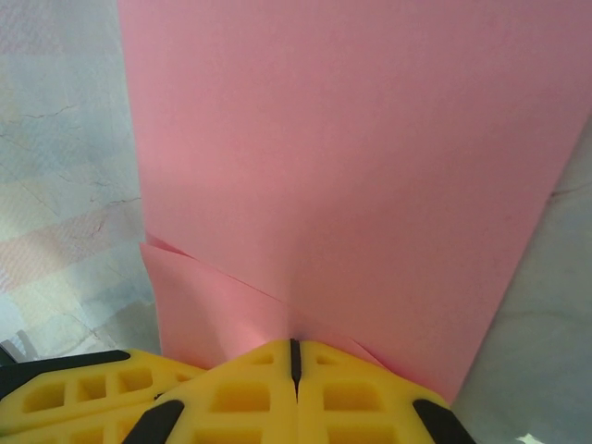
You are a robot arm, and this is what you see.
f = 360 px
[request] From where the camera is, is the surface at 55,38 the more distant one compared to the surface at 399,121? True or false?
[reply] True
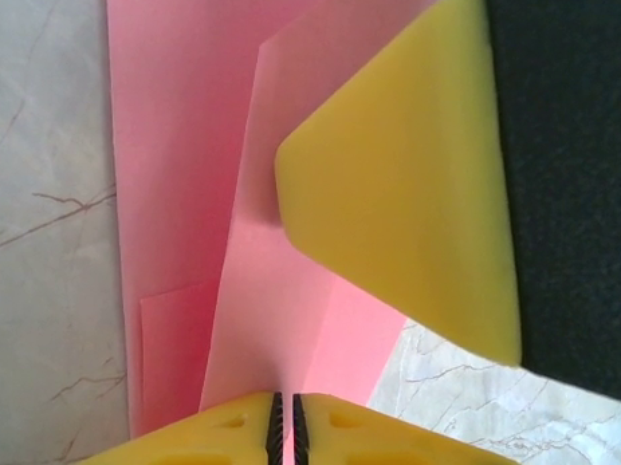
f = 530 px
[request] From where the camera is, is the surface at 506,145 the more distant one compared to the surface at 166,294? True or false?
[reply] False
